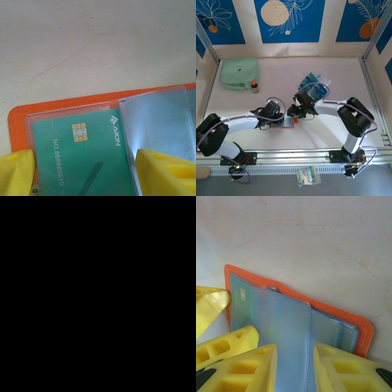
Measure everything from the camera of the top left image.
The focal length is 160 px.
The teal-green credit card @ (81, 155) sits 0.3 centimetres from the gripper's fingertips.
